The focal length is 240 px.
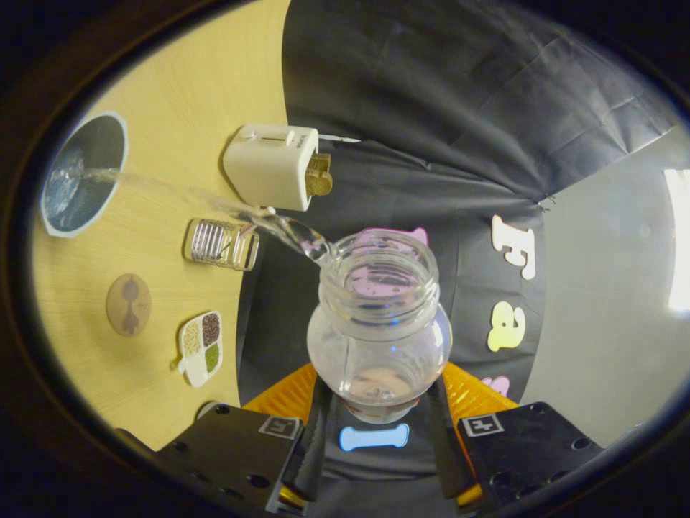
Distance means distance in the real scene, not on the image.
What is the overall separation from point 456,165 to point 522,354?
1056 mm

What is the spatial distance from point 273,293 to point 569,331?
159.9 centimetres

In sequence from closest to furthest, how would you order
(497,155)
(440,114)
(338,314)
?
(338,314) → (440,114) → (497,155)

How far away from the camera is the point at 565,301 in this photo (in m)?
0.886

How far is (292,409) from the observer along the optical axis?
82 mm

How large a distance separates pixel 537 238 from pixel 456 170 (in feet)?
1.969

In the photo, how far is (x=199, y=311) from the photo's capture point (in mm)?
376

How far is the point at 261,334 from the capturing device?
0.723 metres

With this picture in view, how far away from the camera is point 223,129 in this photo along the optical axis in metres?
0.322

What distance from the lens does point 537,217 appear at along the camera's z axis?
986 millimetres

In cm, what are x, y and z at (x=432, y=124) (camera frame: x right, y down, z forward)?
(31.8, -62.4, 74.8)

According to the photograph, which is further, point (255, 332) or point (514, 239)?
point (514, 239)

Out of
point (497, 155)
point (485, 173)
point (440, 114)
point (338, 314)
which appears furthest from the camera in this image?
point (485, 173)

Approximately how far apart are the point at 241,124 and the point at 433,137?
2.581ft

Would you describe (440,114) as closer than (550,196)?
Yes

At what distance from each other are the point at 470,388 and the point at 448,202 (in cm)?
100.6

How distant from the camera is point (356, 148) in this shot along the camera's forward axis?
969mm

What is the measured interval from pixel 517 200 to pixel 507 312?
0.712m

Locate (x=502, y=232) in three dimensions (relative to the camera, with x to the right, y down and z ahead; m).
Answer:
(0.721, -0.154, 0.917)

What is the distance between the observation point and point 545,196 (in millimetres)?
930

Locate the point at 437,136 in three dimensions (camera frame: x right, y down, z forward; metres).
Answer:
(0.362, -0.601, 0.812)

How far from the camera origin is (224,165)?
36.5cm
